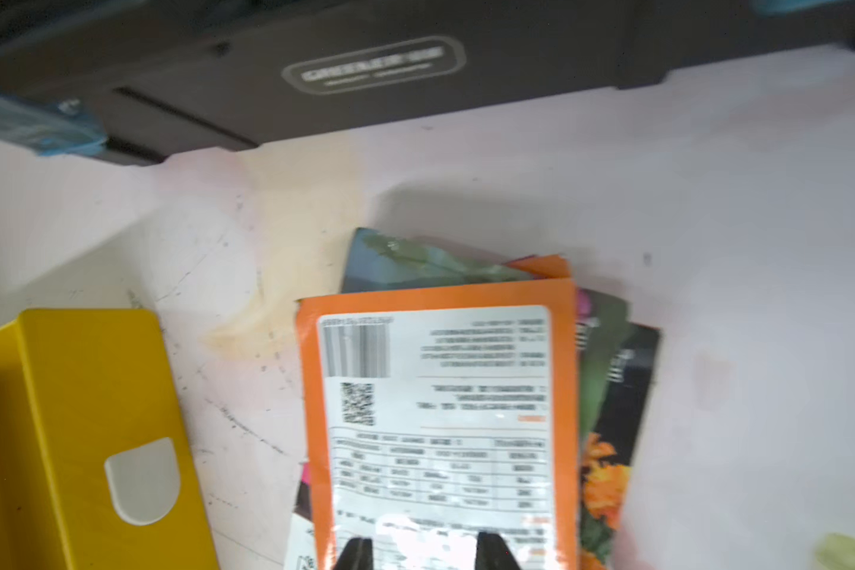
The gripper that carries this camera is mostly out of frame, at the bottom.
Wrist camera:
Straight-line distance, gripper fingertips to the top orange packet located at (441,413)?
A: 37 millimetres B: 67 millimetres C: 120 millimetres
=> B
